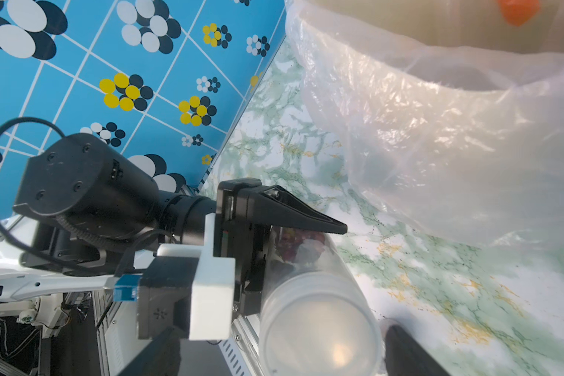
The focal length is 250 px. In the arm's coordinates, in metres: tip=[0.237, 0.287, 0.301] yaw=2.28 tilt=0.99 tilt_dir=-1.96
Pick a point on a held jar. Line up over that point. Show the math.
Held jar: at (320, 328)
Spot straight below the gripper: (287, 338)
Error right in the image ≈ 0.011 m
Error up in the image ≈ 0.004 m
Image right, in the arm's axes = (cos(yaw), sin(yaw)) = (cos(2.28), sin(2.28)) = (-0.651, 0.759)
Image up, in the arm's axes = (-sin(yaw), cos(yaw)) = (-0.759, -0.651)
Move = error right × image right + error up × image up = 0.011 × (-0.651, 0.759) + 0.004 × (-0.759, -0.651) = (-0.010, 0.006) m
New position = tip + move = (0.237, 0.287) + (-0.010, 0.006) = (0.227, 0.293) m
Distance to move = √((-0.010)² + 0.006²) = 0.012 m
Lined up before moving (within 0.02 m)? 0.012 < 0.02, so yes
